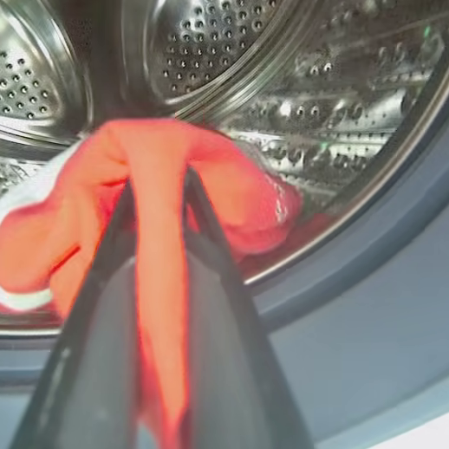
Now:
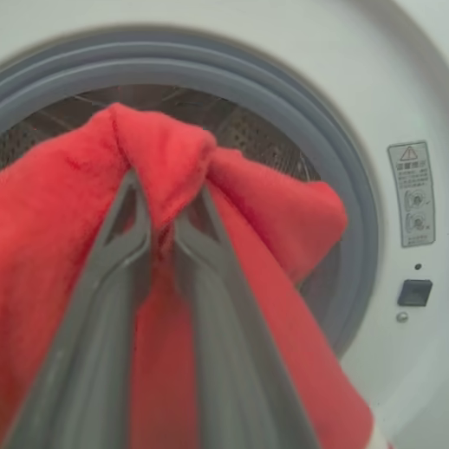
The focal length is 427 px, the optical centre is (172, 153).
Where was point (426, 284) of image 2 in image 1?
out of view
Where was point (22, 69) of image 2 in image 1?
out of view
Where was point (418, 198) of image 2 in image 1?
out of view
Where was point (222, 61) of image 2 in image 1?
out of view
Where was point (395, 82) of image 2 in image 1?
out of view
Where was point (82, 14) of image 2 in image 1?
out of view
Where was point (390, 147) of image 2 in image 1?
out of view
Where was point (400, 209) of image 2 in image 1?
out of view
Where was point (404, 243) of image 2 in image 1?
out of view
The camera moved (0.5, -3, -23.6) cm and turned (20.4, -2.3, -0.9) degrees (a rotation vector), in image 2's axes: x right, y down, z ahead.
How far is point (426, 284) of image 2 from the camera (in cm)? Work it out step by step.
In image 1: out of view, so can't triangulate
Depth ≈ 32.2 cm
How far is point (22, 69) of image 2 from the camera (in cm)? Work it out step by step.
In image 1: out of view, so can't triangulate
Depth ≈ 25.7 cm
